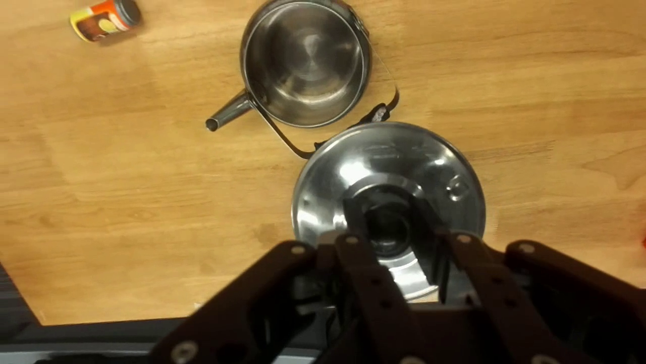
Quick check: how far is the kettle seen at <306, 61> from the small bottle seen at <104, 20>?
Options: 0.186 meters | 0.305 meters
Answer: 0.186 meters
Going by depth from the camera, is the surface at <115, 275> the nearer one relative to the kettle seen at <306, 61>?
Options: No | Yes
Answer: No
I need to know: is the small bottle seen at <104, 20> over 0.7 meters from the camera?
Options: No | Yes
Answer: No
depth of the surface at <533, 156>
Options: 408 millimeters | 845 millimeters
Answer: 408 millimeters
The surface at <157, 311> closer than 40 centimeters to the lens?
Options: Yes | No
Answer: No
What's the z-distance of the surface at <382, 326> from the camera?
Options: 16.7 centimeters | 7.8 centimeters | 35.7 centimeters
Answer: 7.8 centimeters
